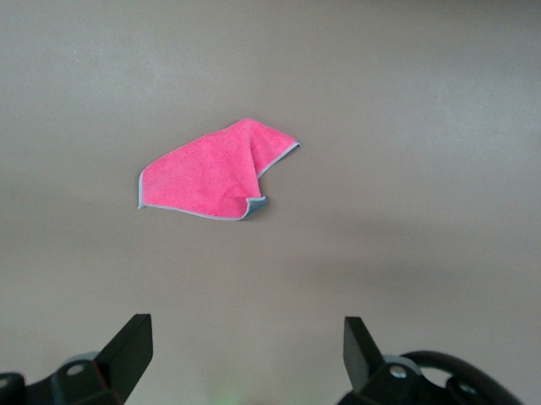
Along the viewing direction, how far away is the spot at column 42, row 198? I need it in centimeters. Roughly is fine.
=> 57 cm
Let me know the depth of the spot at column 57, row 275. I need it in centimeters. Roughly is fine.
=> 60 cm
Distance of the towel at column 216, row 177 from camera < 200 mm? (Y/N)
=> N
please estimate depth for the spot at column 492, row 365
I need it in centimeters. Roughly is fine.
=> 64 cm
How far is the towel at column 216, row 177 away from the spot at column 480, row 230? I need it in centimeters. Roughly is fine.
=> 48 cm
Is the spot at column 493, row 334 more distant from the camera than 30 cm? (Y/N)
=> Y
